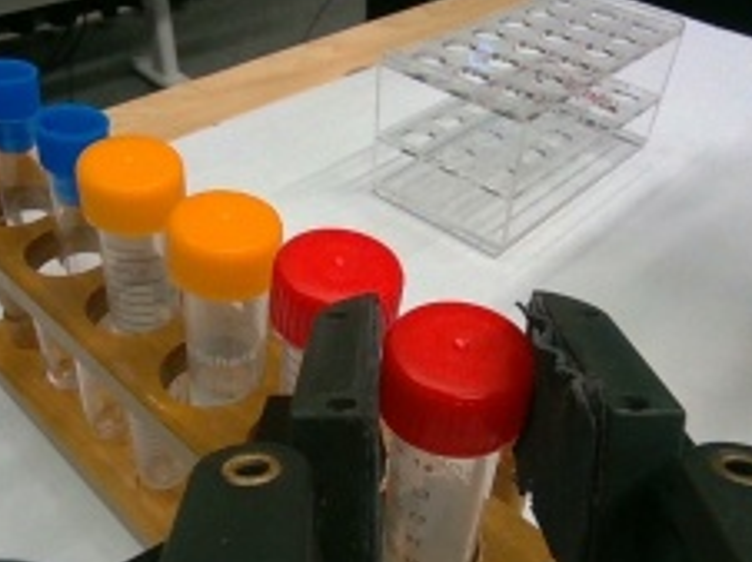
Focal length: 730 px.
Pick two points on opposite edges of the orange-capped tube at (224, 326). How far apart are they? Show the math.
True size ≈ 4.4 cm
Edge pixels: (224, 191), (224, 404)
Apparent size = 404 − 191 = 213 px
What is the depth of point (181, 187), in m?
0.150
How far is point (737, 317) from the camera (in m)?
0.314
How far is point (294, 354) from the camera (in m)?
0.123
